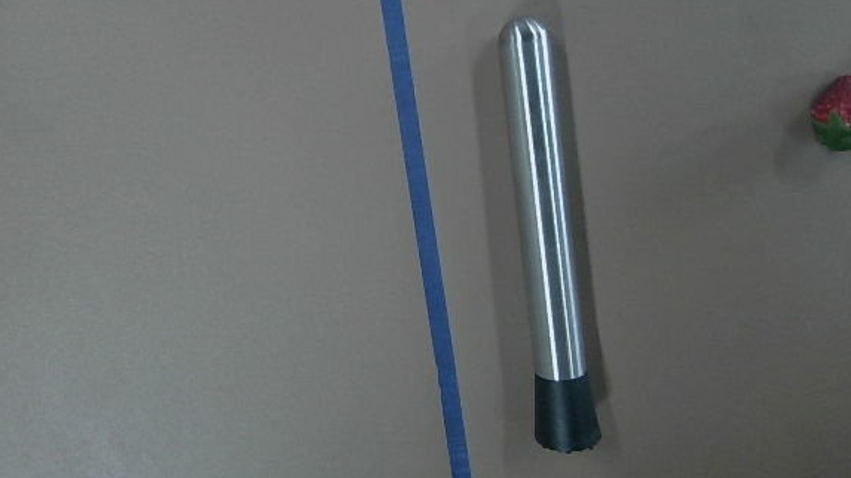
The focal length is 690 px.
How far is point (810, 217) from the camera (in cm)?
35.1
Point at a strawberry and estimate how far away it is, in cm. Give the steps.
Location: (832, 109)
Opposite edges: (830, 85), (830, 149)
Span in the image = 149 - 85 = 64 px
True span ≈ 3.1 cm
Depth = focal length · true span / span in the image = 690 · 3.1 / 64 = 33.4 cm
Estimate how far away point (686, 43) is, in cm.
34.0
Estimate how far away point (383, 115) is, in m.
0.338
